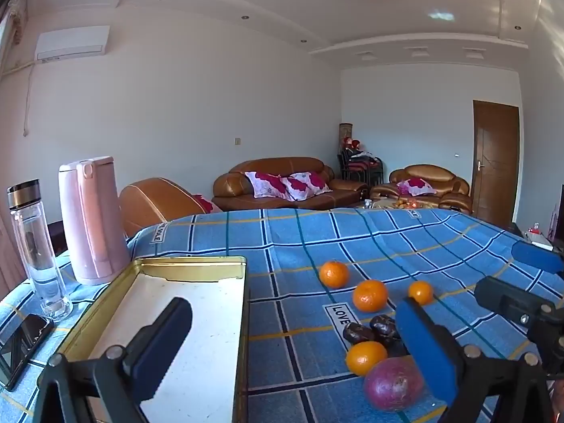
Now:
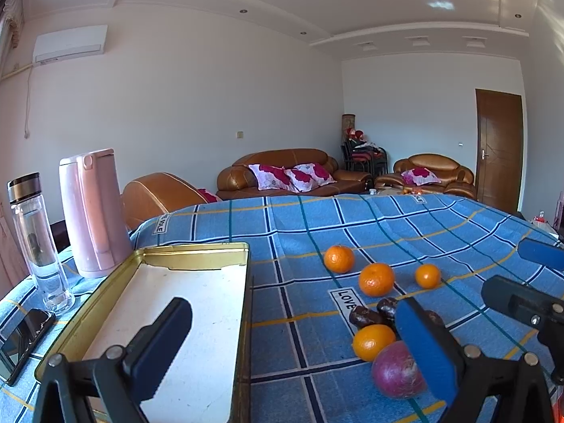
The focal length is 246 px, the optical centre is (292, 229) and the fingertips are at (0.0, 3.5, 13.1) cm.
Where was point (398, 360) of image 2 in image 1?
[389, 376]
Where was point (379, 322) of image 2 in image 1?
[372, 339]
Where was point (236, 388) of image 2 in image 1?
[237, 401]
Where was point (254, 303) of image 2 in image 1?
[251, 317]
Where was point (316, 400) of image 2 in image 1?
[311, 412]
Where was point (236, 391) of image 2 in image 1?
[236, 403]
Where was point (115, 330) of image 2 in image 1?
[115, 339]
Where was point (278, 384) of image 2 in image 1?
[275, 396]
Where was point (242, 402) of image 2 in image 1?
[241, 414]
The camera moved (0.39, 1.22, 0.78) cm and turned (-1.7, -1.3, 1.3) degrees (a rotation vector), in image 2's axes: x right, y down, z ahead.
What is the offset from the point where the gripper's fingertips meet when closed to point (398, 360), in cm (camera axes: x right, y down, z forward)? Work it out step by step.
Same point in image 1: (389, 376)
Lens distortion: too large to triangulate
Depth: about 14.9 cm
Right of the camera: about 7.7 cm
Down from the camera: about 9.6 cm
From the fingertips = (right, down, depth) - fingertips = (7.7, 9.6, 14.9) - (0.0, 3.5, 13.1) = (7.7, 6.1, 1.8) cm
If I closed now, would that point be between the fingertips? no
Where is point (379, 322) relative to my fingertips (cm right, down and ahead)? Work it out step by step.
Same point in image 1: (372, 339)
Lens distortion: too large to triangulate
Depth: about 22.2 cm
Right of the camera: about 8.7 cm
Down from the camera: about 9.3 cm
From the fingertips = (right, down, depth) - fingertips = (8.7, 9.3, 22.2) - (0.0, 3.5, 13.1) = (8.7, 5.8, 9.1) cm
If I closed now, would that point be between the fingertips? no
